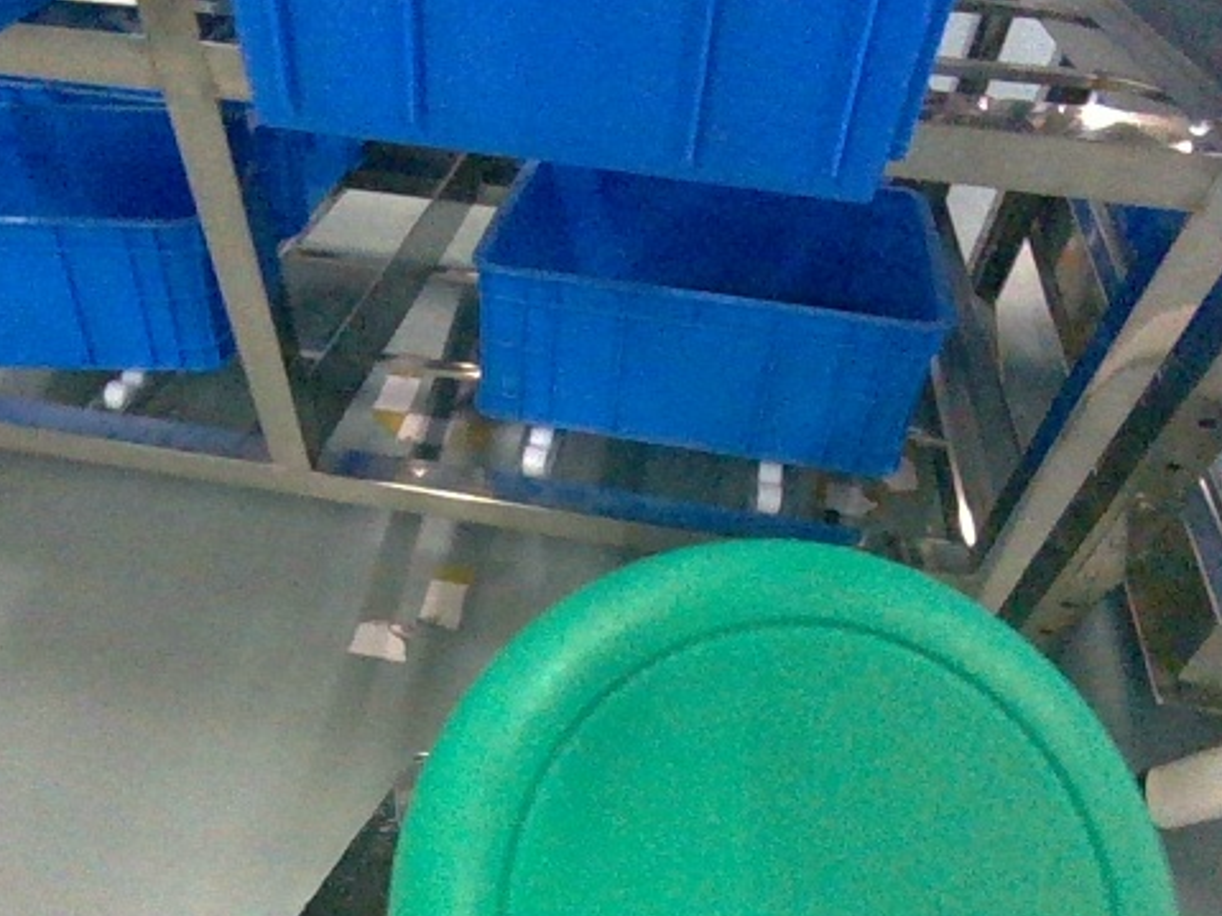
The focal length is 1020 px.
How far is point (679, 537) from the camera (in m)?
0.974
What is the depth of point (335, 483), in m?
0.992
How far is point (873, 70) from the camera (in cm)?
45.1
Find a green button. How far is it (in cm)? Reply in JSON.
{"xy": [797, 899], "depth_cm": 6.6}
